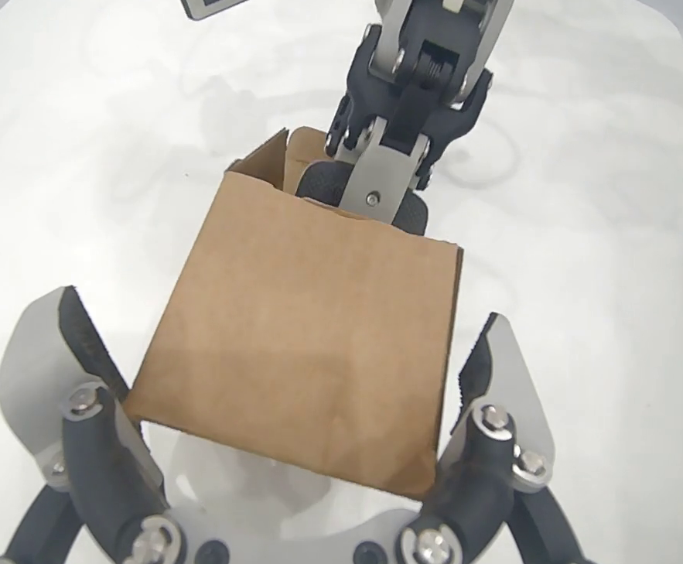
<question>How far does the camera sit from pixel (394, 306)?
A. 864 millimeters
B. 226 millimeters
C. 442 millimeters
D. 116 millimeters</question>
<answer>D.</answer>
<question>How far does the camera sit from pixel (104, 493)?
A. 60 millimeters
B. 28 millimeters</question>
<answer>A.</answer>
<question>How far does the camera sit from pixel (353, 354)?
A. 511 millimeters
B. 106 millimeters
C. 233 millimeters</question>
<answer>B.</answer>
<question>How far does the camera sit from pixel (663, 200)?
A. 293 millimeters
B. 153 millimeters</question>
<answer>A.</answer>
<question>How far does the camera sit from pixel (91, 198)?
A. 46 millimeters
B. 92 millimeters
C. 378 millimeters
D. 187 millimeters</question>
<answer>D.</answer>
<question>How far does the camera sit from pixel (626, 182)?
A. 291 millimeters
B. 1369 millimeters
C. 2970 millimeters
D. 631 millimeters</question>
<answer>A.</answer>
